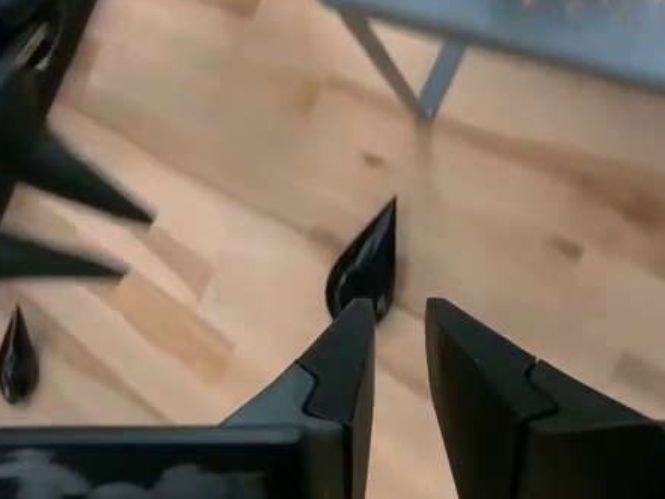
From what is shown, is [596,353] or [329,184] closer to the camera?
[596,353]

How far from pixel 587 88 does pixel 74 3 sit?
495mm

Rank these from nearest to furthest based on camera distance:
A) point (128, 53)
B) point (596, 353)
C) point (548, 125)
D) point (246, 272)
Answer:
1. point (596, 353)
2. point (548, 125)
3. point (246, 272)
4. point (128, 53)

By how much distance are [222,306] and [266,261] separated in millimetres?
53

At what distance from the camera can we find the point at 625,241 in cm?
27.8

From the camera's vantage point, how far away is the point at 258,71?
41.2 centimetres

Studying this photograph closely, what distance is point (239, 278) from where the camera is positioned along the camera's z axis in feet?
1.302

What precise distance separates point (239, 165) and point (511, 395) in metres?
0.370

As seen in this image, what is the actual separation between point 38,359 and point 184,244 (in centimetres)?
20.1

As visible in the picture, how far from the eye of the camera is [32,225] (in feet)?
1.699

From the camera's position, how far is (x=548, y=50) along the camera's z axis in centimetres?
16.3

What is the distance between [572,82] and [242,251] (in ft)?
0.876

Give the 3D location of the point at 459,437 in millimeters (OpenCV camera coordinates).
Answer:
(22, 33, 85)

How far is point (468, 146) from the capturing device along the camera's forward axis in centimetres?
32.7

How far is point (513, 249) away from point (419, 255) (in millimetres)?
62

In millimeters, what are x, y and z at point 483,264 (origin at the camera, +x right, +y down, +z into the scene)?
(98, 10, 314)

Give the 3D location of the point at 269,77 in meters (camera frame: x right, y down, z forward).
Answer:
(-0.052, -0.142, 0.407)

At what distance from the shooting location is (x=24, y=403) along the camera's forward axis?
0.490m

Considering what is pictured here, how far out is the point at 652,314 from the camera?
0.269 m

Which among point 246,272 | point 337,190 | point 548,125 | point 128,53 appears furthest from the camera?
point 128,53

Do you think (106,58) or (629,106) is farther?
(106,58)

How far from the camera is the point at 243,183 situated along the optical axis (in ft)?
1.330
